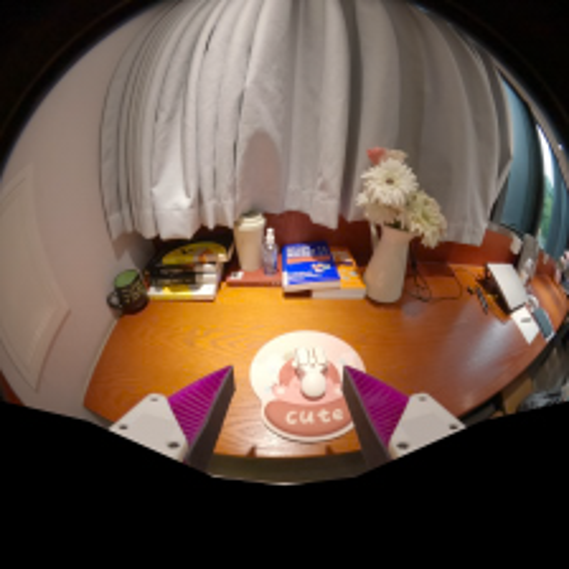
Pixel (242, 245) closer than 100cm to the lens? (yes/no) yes
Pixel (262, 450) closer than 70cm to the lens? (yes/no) yes
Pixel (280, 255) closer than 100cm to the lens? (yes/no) yes
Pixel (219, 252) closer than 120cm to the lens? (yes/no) yes
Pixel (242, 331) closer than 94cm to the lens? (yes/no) yes
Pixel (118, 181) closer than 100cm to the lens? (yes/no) yes
